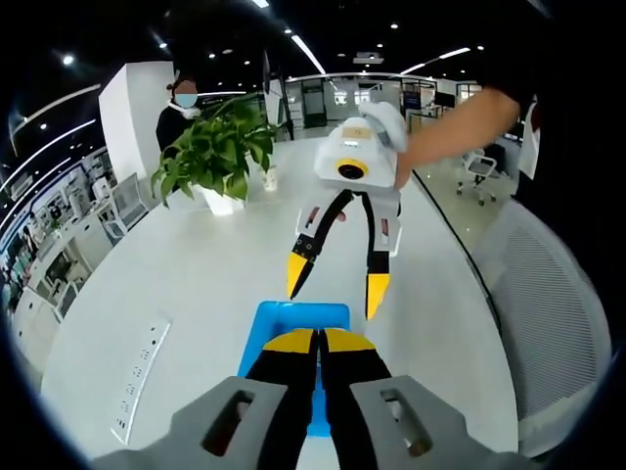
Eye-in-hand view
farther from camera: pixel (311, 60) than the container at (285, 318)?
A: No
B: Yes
B
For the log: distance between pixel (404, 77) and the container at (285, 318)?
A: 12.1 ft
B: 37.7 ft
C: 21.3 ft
C
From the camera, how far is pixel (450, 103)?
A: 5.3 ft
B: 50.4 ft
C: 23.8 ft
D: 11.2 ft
D
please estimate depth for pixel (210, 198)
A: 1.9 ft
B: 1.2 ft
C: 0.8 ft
A
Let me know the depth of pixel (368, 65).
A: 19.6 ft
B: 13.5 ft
B
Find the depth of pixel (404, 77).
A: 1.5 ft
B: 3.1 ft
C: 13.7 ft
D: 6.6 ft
C
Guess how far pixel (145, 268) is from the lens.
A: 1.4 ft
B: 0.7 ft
A
